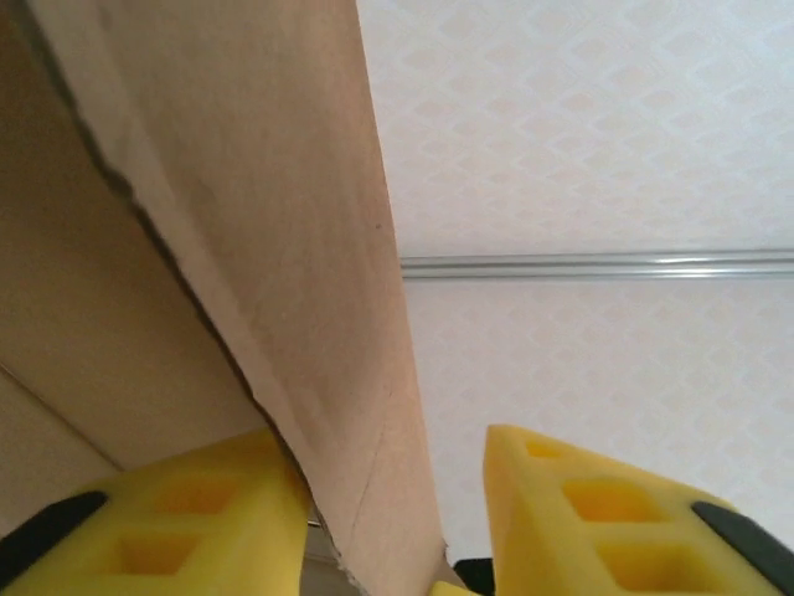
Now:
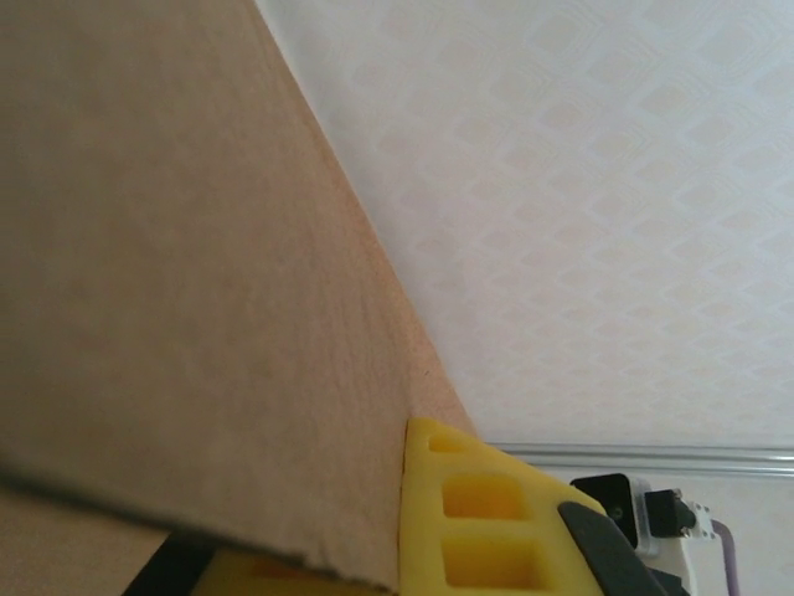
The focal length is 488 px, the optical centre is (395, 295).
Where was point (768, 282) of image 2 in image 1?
[724, 61]
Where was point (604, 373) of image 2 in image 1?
[526, 178]
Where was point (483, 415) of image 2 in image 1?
[395, 229]
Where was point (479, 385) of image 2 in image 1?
[390, 196]
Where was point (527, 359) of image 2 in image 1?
[443, 163]
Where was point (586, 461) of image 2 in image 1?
[498, 271]
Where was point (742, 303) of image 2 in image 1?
[688, 90]
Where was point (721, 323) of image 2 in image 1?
[659, 116]
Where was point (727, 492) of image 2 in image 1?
[625, 294]
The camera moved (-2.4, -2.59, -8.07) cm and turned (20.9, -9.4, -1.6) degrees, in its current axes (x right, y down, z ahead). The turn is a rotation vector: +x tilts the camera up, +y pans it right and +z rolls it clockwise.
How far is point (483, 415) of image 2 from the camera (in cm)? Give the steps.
In image 1: (395, 229)
Lens distortion: small
Corrected for the turn = (395, 229) rotated by (-20.9, 9.4, 1.6) degrees = (477, 411)
Disparity in x = 477 - 483 = -6 px, too small to triangulate
Depth: about 80.1 cm
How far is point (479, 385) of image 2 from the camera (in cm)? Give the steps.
In image 1: (390, 196)
Lens distortion: small
Corrected for the turn = (390, 196) rotated by (-20.9, 9.4, 1.6) degrees = (472, 377)
Disparity in y = 377 - 385 = -8 px, too small to triangulate
Depth: about 73.1 cm
